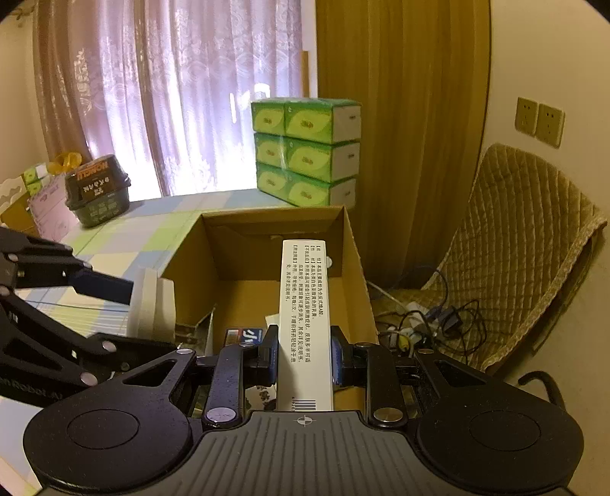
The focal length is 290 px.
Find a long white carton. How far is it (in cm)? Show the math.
Position in the image: (303, 305)
Edge pixels: (278, 325), (330, 325)
Size in the image = 330 - 278 = 52 px
True size ≈ 2.4 cm
Depth = focal length × true size / size in the image = 290 × 2.4 / 52 = 13.4 cm
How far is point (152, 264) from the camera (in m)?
0.52
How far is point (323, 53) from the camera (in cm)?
56.0
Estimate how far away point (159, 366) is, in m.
0.07
